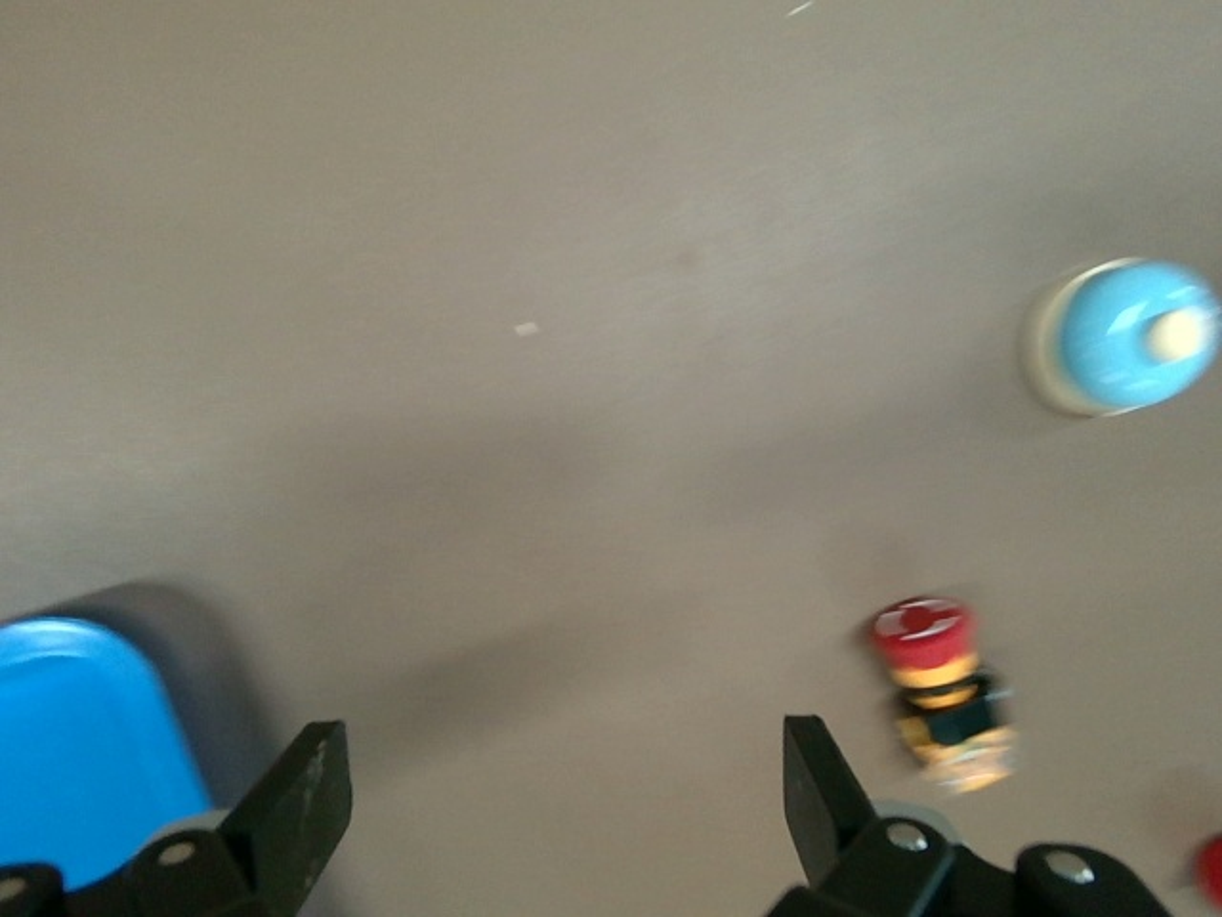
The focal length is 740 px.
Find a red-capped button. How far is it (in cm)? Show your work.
Location: (927, 631)
Endpoints: (871, 633), (972, 633)
Span in the image = 972 - 871 = 101 px
Actual span ~ 4.0 cm
Depth = focal length * actual span / span in the image = 740 * 4.0 / 101 = 29.3 cm
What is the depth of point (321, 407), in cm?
29.4
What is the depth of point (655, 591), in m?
0.317
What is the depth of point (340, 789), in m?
0.145
